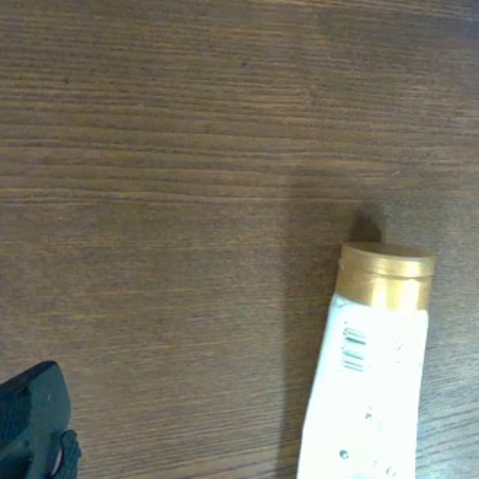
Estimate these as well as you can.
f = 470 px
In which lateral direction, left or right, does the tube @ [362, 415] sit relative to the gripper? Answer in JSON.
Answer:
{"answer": "right"}
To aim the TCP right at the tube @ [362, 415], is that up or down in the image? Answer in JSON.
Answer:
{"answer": "down"}
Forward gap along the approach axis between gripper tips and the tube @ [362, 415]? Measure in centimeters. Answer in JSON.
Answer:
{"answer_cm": 9.9}
